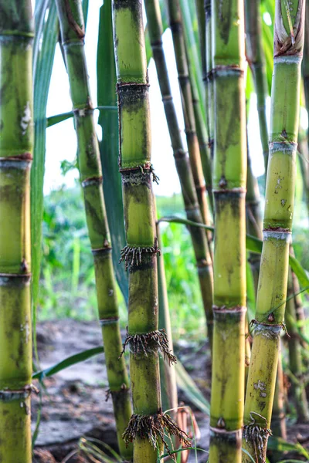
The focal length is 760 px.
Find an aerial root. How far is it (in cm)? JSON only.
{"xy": [154, 430], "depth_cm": 75.1}
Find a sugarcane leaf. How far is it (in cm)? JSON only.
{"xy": [68, 363], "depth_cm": 96.3}
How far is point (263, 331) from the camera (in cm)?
75.9
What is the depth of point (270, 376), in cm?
75.9
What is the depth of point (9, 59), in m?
0.735
